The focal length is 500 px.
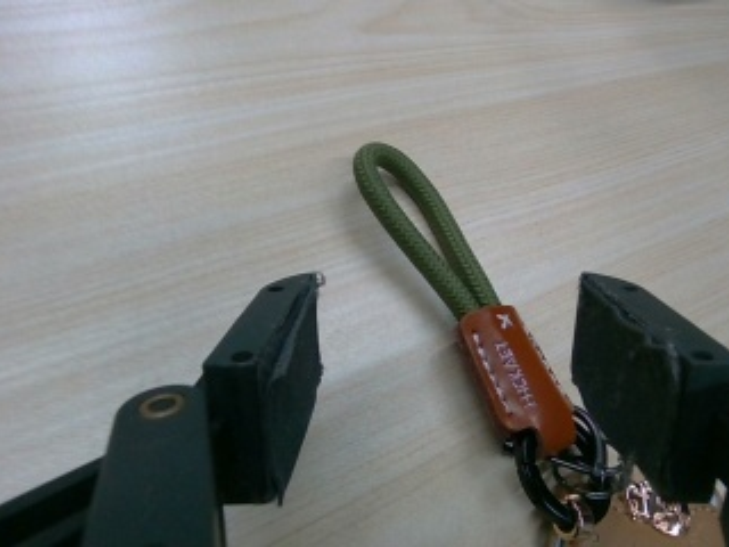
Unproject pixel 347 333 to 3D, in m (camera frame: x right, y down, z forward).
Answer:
(-0.004, 0.017, 0.137)

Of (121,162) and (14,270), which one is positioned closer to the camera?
(14,270)

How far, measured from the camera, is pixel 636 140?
0.675ft

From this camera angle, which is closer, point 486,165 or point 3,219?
point 3,219

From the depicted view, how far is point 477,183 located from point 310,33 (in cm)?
9.2

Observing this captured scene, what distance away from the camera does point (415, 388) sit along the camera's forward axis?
13.3 cm

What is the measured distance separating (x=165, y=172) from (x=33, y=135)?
0.04 m

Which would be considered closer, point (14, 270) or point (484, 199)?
point (14, 270)

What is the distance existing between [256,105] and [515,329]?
115mm

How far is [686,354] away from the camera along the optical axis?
2.58 inches

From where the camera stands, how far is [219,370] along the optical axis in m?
0.07

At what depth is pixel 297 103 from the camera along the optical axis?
17.8 cm

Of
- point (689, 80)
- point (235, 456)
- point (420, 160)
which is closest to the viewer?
point (235, 456)

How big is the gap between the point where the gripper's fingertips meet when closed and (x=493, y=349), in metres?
0.02

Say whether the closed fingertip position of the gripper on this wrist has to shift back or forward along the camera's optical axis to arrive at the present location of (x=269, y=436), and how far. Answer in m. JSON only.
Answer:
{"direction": "back", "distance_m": 0.042}

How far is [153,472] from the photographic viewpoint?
56 millimetres

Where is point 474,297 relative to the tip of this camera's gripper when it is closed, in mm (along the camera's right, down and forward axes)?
(12, -1, 29)

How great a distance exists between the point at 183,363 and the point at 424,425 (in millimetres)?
63

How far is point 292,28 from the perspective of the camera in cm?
19.9

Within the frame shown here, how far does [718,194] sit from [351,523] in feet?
0.65

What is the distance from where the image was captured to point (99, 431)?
0.378 feet

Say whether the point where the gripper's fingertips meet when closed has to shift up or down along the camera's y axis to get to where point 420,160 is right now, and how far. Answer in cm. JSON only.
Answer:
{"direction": "up", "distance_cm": 4.8}

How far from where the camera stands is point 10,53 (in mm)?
165

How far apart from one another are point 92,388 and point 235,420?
6.8cm

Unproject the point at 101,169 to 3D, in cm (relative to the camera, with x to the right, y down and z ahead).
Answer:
(-7.6, -3.0, 14.9)

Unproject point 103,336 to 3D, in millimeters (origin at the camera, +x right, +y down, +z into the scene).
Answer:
(-63, 15, 126)

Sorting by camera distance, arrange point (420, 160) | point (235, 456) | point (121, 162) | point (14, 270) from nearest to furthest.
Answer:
point (235, 456)
point (14, 270)
point (121, 162)
point (420, 160)
